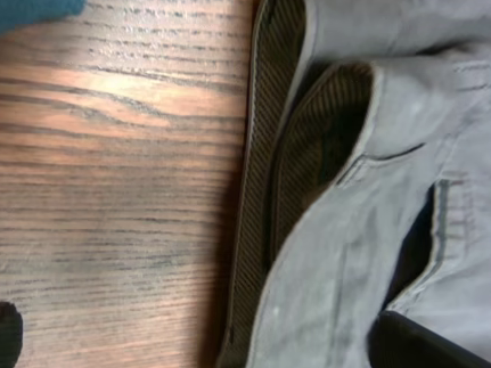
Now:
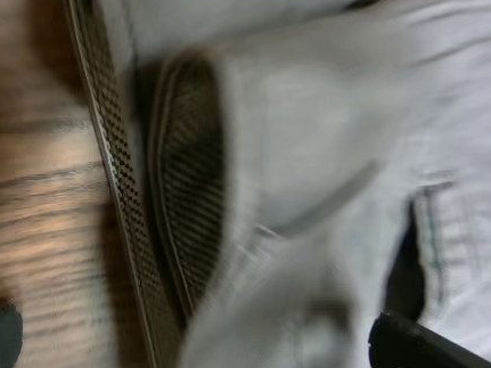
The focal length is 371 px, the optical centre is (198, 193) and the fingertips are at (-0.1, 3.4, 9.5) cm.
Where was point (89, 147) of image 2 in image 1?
[239, 107]
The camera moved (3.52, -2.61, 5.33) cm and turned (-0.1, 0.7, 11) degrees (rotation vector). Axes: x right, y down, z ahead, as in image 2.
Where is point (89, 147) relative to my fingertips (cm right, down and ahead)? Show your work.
Match in image 1: (239, 107)
Lens distortion: small
Corrected for the turn = (239, 107) rotated by (0.1, -0.7, -11) degrees = (217, 101)
Parallax in x = 217 - 89 = 128 px
Pixels from centre = 217 - 198 = 19 px
Depth = (focal length * move right - pixels from centre * move ahead) / parallax = (371 * 3.52 - 19 * 5.33) / 128 = (1305.92 - 101.27) / 128 = 1204.65 / 128 = 9.4 cm
Right of the camera = (x - centre x) * depth / focal length = (89 - 198) * 9.4 / 371 = -2.8 cm
Down from the camera = (y - centre y) * depth / focal length = (147 - 193) * 9.4 / 371 = -1.2 cm
From the fingertips = (right, down, depth) - fingertips = (-2.8, -1.2, 9.4) - (-0.1, 3.4, 9.5) = (-2.7, -4.6, -0.1) cm
If I closed now, would that point be between the fingertips? no
